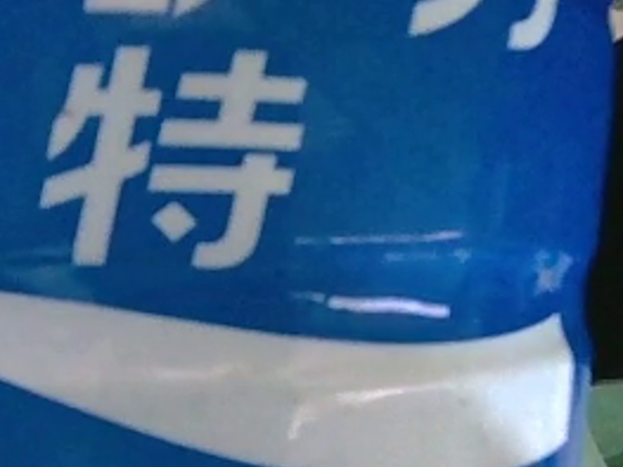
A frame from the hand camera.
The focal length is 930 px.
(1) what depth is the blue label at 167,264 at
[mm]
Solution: 52 mm.
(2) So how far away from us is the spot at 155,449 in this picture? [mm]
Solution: 51 mm.
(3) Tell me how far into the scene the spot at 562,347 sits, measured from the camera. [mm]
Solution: 65 mm.
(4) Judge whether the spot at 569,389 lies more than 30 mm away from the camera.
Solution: Yep.
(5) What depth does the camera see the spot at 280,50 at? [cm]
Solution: 5.3 cm.
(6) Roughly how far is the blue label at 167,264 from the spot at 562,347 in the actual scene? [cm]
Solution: 2.8 cm.
